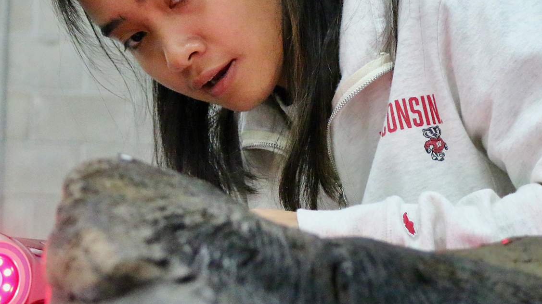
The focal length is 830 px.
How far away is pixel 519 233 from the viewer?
2.09ft

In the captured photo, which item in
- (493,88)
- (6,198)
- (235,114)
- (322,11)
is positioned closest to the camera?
(493,88)

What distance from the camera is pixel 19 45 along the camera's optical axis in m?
2.58

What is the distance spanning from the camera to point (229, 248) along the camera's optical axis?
1.06 ft

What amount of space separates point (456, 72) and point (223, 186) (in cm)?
44

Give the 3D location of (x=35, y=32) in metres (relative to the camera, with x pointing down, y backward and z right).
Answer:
(-0.36, -2.58, -0.71)

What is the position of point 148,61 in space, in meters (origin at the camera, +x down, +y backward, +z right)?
(-0.11, -1.01, -0.15)

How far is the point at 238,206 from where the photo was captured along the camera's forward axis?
37 centimetres

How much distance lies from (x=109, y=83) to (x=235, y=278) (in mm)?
2271

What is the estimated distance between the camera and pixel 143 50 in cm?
101

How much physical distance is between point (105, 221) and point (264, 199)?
0.86m

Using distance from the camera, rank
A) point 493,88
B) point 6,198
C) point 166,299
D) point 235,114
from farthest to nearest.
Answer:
point 6,198 > point 235,114 > point 493,88 > point 166,299

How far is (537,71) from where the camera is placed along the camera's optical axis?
760mm

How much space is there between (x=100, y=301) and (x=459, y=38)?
24.9 inches

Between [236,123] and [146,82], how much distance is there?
2.00 ft

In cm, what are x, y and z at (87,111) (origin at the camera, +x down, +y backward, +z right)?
(-13, -261, -56)

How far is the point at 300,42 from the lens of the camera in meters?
0.99

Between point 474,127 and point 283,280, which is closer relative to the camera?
point 283,280

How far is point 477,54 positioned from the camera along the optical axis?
828mm

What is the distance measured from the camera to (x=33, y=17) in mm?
2574

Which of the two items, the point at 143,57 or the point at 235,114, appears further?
the point at 235,114

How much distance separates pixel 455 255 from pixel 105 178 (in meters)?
0.16

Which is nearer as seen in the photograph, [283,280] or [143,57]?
[283,280]
